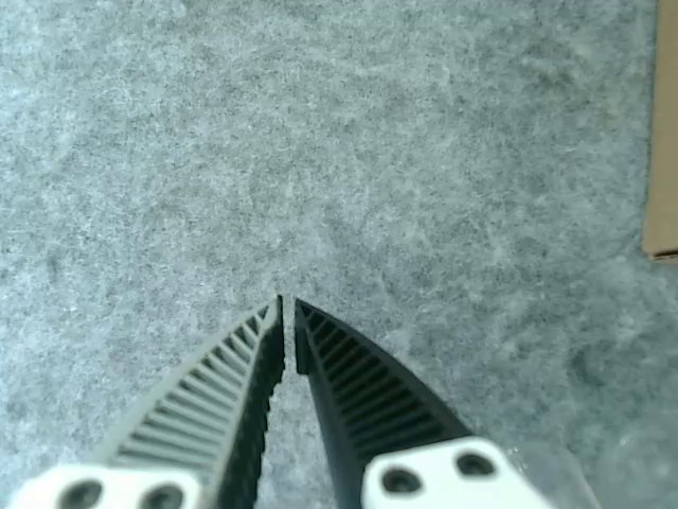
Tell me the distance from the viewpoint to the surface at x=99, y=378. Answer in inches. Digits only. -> 7.3
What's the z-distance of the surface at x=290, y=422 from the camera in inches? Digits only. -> 6.9
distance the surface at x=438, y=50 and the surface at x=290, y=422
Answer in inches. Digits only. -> 6.3
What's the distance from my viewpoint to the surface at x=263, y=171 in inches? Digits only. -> 7.8
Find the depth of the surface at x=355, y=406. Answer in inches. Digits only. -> 3.7
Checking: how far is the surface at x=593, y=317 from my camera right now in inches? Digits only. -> 6.8
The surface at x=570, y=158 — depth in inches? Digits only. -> 7.3
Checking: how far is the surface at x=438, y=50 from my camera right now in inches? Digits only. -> 7.8
